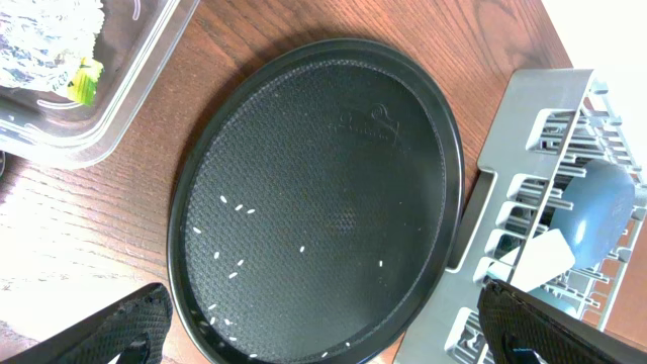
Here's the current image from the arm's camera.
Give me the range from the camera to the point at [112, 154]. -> About 22.8 cm.
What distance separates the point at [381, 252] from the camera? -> About 39.5 cm.
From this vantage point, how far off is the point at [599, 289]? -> About 68.9 cm.
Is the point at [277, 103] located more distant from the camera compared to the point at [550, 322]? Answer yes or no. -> Yes.
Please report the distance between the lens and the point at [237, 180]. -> About 27.6 cm.
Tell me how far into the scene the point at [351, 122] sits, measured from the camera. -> About 33.2 cm.
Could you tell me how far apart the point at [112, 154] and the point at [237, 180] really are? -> About 9.1 cm.
